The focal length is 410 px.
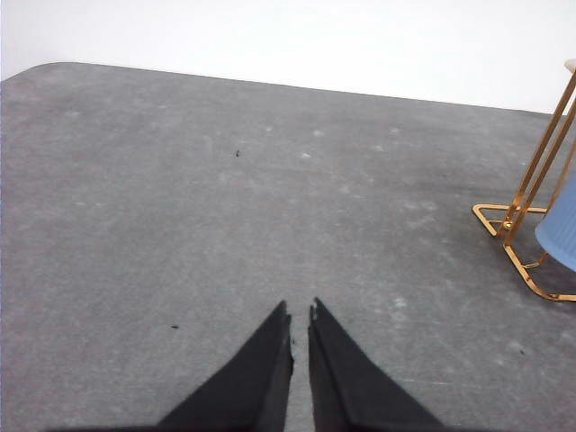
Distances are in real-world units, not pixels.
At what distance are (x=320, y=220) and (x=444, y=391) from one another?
0.582 ft

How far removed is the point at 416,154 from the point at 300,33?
302 mm

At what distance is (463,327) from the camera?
0.920ft

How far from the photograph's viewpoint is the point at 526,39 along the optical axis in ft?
2.190

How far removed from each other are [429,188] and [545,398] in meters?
0.247

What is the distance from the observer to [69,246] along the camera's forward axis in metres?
0.305

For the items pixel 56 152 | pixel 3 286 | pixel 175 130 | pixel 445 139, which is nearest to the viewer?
pixel 3 286

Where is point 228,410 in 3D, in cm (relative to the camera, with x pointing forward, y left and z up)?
(7.2, 1.3, -3.4)

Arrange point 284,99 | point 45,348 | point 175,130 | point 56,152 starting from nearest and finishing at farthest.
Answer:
point 45,348
point 56,152
point 175,130
point 284,99

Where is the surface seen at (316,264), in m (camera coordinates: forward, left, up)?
(0.319, -0.013, -0.038)

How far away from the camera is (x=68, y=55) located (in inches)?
27.13

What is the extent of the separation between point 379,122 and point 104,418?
512mm

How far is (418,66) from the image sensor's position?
693 mm

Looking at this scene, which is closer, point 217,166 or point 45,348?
point 45,348

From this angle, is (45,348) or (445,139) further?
(445,139)

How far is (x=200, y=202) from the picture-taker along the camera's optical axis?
37.2cm

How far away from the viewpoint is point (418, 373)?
24.4 centimetres

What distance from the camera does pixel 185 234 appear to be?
0.332 meters

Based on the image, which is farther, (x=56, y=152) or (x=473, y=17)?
(x=473, y=17)

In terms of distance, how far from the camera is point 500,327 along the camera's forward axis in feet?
0.933

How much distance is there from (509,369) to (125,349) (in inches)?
9.13

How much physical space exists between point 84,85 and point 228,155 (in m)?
0.296

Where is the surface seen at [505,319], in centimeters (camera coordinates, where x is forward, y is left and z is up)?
(29.2, -14.6, -7.4)
